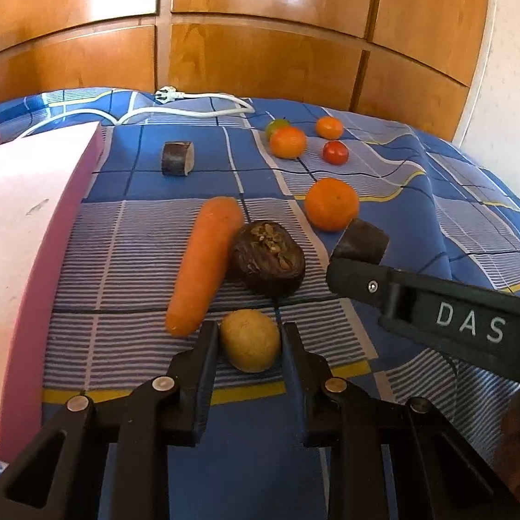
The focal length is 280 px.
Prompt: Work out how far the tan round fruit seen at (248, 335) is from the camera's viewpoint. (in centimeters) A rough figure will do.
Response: 11 cm

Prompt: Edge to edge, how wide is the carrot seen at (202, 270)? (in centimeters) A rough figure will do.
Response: 2 cm

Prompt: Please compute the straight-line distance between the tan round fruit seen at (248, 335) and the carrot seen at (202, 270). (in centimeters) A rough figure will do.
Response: 4 cm

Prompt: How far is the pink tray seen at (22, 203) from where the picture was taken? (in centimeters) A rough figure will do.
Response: 18 cm

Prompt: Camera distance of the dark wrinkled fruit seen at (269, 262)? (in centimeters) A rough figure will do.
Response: 14 cm

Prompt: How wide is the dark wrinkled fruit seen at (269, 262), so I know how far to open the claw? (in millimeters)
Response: 39 mm

